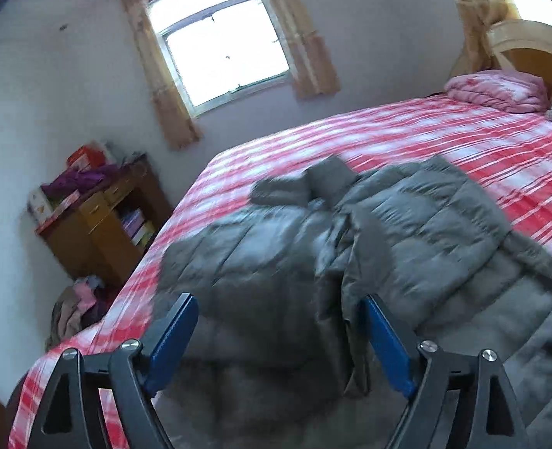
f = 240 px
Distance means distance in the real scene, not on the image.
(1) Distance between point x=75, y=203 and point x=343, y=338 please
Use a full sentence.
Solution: The actual distance between point x=75, y=203 and point x=343, y=338 is close to 1.577 metres.
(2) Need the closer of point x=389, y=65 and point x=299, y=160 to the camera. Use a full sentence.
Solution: Comparing point x=389, y=65 and point x=299, y=160, the smaller distance from the camera belongs to point x=299, y=160.
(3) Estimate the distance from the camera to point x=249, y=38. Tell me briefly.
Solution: Judging by eye, point x=249, y=38 is 1.684 metres from the camera.
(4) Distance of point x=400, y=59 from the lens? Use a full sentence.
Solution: The distance between the camera and point x=400, y=59 comes out to 1.631 metres.
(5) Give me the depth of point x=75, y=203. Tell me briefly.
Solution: Point x=75, y=203 has a depth from the camera of 1.060 metres.
